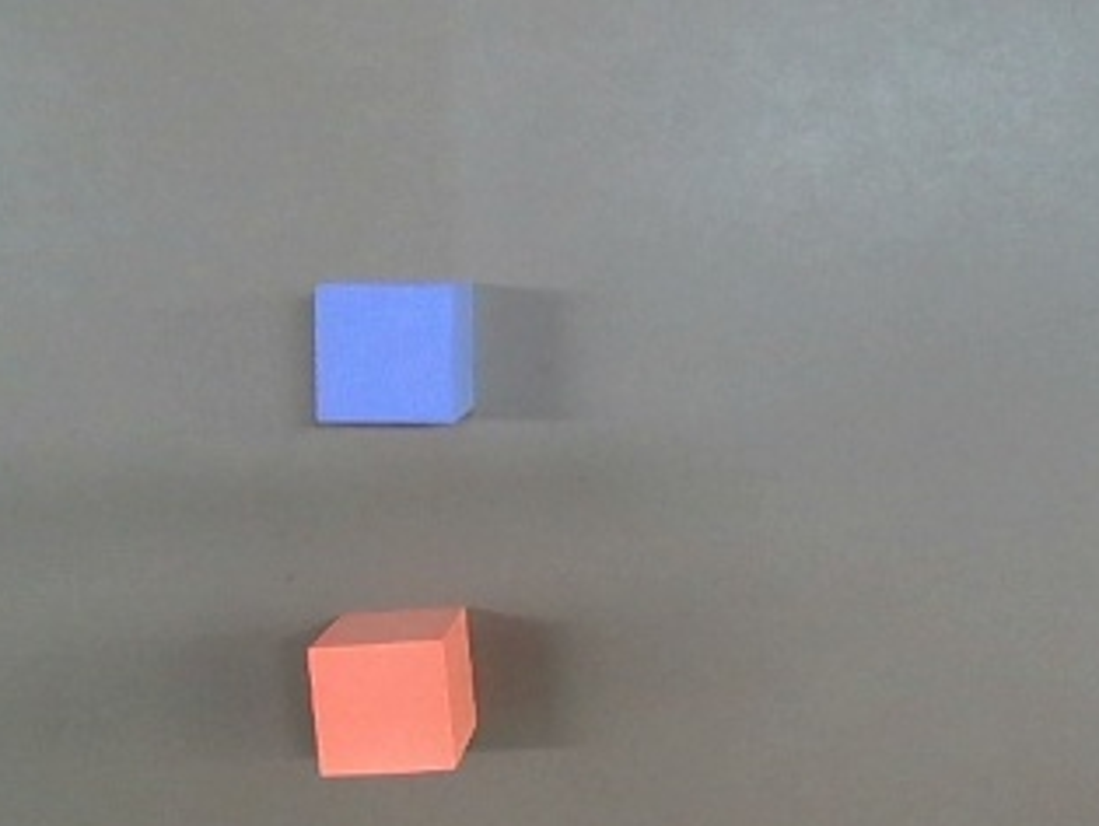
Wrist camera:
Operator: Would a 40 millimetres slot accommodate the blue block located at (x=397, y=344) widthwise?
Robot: No
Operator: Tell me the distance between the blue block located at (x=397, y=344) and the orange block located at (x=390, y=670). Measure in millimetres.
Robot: 145 millimetres
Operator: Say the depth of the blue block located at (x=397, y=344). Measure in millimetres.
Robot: 589 millimetres
